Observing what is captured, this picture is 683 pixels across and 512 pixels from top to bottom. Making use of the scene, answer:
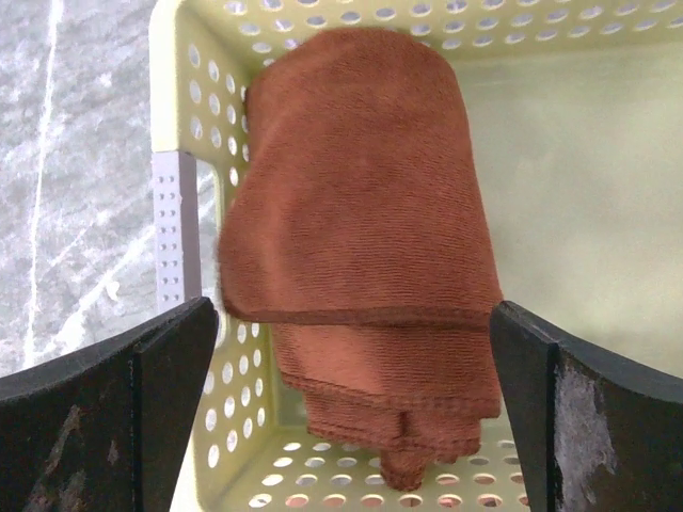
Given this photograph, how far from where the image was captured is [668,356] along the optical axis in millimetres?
217

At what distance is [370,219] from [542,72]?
4.87 inches

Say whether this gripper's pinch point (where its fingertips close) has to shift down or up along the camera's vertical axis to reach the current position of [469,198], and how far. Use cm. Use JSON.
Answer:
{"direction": "up", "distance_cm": 4.2}

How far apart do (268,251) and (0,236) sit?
0.197 metres

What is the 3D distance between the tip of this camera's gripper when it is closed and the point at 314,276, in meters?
0.038

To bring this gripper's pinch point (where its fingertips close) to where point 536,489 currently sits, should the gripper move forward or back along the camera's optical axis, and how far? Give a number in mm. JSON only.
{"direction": "back", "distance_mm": 44}

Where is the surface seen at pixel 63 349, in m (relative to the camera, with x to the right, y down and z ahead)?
(-0.160, 0.054, 0.275)

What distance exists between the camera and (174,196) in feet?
0.579

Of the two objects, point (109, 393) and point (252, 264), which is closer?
point (109, 393)

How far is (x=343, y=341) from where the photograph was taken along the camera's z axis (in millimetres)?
187

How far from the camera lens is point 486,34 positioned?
0.207 metres

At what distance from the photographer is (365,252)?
184 mm

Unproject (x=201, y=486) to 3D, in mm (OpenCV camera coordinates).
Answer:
(-52, 86, 174)

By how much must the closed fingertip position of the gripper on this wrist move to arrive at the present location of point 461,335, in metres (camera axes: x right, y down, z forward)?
(0.044, 0.014, 0.032)

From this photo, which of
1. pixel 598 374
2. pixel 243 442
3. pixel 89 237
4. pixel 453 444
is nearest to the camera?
pixel 598 374

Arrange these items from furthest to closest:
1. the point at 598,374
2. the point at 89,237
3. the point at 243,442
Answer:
the point at 89,237, the point at 243,442, the point at 598,374

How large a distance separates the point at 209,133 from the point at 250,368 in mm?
107

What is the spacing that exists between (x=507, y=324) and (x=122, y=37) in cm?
26.7

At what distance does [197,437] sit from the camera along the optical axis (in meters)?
0.174

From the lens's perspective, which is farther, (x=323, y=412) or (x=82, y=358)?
(x=323, y=412)

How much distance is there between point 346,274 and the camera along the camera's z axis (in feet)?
0.598

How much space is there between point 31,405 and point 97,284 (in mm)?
221

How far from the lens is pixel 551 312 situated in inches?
8.83

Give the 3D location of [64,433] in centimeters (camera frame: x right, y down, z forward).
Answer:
(-4.5, 2.9, 7.8)

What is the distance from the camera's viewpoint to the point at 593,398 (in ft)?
0.252

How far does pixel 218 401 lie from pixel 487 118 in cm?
18.2

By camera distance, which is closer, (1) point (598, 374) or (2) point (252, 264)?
(1) point (598, 374)
